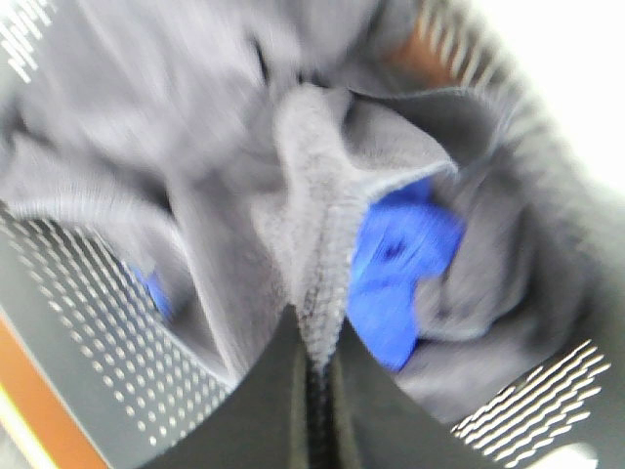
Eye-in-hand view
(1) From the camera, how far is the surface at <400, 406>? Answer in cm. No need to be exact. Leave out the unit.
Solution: 7
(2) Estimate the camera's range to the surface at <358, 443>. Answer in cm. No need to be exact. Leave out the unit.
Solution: 6
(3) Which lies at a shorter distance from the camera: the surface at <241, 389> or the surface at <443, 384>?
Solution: surface at <241, 389>
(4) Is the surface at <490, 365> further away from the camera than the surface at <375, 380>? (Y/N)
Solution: Y
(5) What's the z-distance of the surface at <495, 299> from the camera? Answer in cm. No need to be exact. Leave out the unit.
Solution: 31
